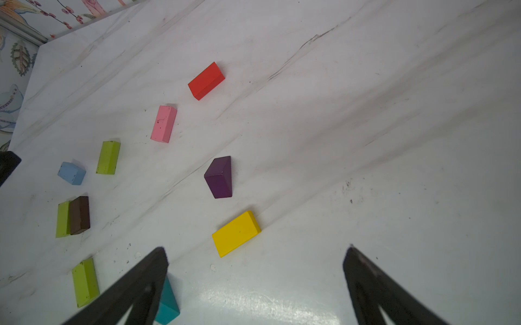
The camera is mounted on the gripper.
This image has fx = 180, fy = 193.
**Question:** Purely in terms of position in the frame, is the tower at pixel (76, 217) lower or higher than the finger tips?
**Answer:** Higher.

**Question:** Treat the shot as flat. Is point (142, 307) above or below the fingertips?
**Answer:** Below.

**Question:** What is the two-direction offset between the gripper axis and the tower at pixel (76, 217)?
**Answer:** 32.8 centimeters to the left and 16.4 centimeters down.

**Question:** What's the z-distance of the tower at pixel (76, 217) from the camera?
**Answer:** 33.9 centimeters.

